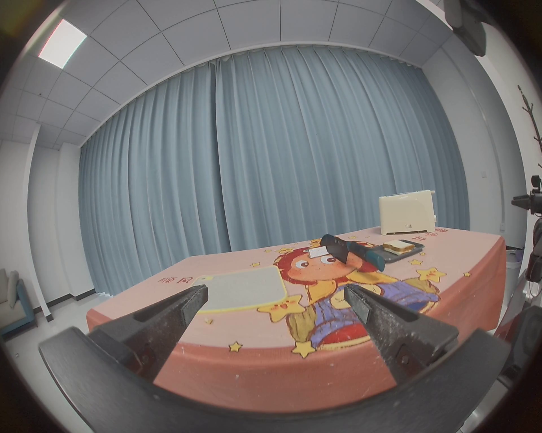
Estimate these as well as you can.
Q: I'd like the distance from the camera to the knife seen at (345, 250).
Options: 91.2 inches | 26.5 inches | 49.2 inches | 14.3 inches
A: 14.3 inches
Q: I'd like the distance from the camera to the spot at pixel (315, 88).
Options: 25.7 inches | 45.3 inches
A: 45.3 inches
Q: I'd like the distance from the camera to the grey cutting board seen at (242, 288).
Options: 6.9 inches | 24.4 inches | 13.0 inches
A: 13.0 inches
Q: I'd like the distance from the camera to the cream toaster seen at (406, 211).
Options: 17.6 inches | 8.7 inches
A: 17.6 inches
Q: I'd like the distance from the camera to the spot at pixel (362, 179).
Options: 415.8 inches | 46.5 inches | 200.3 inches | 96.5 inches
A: 46.5 inches
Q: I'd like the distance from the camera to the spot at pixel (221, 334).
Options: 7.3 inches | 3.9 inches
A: 7.3 inches
